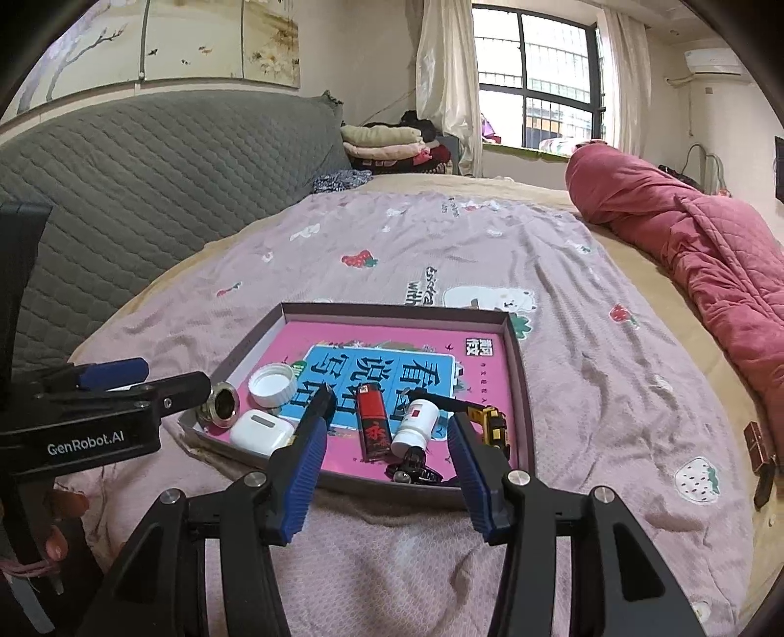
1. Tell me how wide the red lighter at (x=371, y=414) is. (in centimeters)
My estimate is 2.5 centimeters.
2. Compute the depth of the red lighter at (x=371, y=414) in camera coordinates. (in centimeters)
Approximately 25.2 centimeters.
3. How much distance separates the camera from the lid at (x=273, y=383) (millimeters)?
Depth: 295 millimeters.
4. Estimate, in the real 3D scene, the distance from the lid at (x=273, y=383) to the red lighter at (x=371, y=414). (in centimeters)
About 11.5 centimeters, straight-line.
